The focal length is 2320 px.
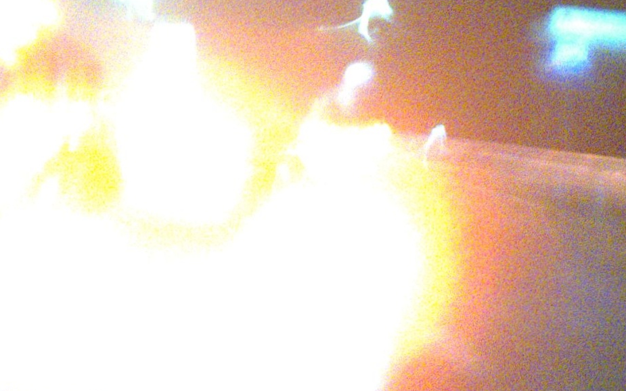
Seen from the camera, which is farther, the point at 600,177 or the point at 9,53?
the point at 600,177

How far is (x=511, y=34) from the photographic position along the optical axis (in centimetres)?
3991

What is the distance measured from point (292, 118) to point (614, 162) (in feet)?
103

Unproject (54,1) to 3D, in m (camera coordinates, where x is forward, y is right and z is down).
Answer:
(27.40, -3.07, -2.29)

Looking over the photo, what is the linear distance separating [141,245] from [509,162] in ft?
103

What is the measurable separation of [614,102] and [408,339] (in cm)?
3082

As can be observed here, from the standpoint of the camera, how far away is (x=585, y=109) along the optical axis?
39.9m

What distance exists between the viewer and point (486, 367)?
14.6 metres

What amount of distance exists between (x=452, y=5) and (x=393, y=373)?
3108 centimetres

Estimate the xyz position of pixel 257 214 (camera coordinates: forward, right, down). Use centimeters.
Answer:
(913, -22, 7)

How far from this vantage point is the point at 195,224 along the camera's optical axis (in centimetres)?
912

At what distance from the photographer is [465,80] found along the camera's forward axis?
4010 cm

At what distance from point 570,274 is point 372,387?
31.2 meters

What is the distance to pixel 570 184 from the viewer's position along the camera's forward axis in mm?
40215

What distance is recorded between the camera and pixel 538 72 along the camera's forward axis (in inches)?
1570

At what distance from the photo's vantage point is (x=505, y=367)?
14.5 metres

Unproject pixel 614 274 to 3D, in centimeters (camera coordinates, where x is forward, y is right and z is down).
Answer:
(4009, 517, 136)

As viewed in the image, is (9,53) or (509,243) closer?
(9,53)

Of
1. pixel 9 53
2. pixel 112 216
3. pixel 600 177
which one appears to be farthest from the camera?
pixel 600 177

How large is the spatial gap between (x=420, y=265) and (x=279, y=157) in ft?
2.47

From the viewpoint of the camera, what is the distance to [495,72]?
39.9 meters

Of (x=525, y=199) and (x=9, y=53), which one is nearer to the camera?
(x=9, y=53)

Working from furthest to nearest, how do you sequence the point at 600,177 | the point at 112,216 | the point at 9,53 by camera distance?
the point at 600,177
the point at 9,53
the point at 112,216
